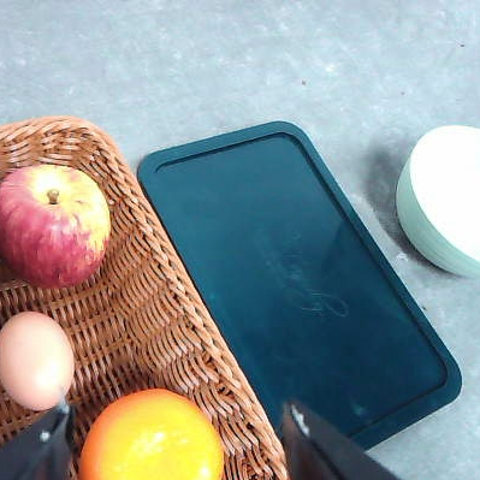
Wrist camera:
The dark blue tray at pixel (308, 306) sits 41.8 centimeters from the camera.
